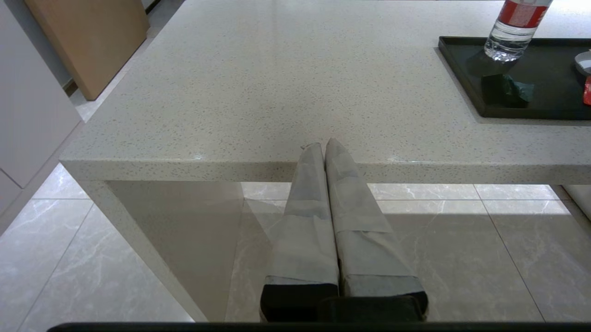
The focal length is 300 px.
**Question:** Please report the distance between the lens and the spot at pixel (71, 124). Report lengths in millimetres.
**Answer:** Approx. 1703 millimeters.

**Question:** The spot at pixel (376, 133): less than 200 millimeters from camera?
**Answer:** No.

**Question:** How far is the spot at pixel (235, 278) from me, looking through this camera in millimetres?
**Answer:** Approx. 1167 millimeters.

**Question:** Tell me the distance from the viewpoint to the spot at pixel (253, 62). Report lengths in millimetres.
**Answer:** Approx. 549 millimeters.

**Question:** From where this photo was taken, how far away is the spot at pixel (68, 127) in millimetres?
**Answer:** Approx. 1673 millimeters.

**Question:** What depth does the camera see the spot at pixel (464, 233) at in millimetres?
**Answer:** Approx. 1265 millimeters.

